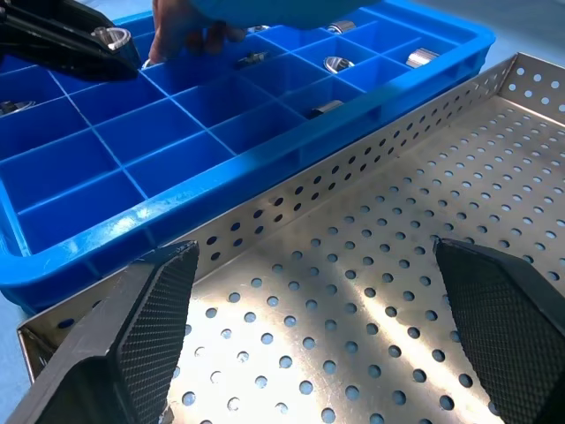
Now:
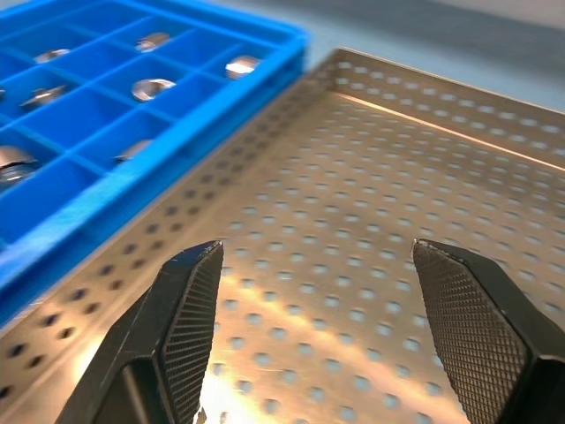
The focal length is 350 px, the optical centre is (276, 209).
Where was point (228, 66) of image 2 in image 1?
[410, 55]
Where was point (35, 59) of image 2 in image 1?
[249, 30]
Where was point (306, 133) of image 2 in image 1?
[467, 128]
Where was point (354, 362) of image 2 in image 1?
hidden
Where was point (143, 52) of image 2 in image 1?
[334, 34]
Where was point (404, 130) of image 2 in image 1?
out of view
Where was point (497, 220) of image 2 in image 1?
out of view
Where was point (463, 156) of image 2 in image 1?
out of view
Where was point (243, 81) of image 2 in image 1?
[424, 68]
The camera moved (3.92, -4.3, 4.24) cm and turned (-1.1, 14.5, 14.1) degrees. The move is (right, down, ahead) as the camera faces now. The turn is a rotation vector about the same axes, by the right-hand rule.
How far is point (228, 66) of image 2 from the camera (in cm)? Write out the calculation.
Same point in image 1: (410, 55)
Lens distortion: small
Without the rotation = (410, 55) rotated by (1.1, -14.5, -14.1) degrees = (277, 38)
Shift in x = 277 − 228 = 49 px
Pixels from centre = 277 − 276 = 1 px
Depth = (focal length × move right − pixels from centre × move ahead) / shift = (350 × 3.92 − 1 × 4.24) / 49 = (1372 − 4.24) / 49 = 1367.76 / 49 = 27.9 cm
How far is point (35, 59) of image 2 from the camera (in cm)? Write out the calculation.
Same point in image 1: (249, 30)
Lens distortion: small
Without the rotation = (249, 30) rotated by (1.1, -14.5, -14.1) degrees = (108, 33)
Shift in x = 108 − 35 = 73 px
Pixels from centre = 108 − 276 = -168 px
Depth = (focal length × move right − pixels from centre × move ahead) / shift = (350 × 3.92 − (-168) × 4.24) / 73 = (1372 − (-712.32)) / 73 = 2084.32 / 73 = 28.6 cm
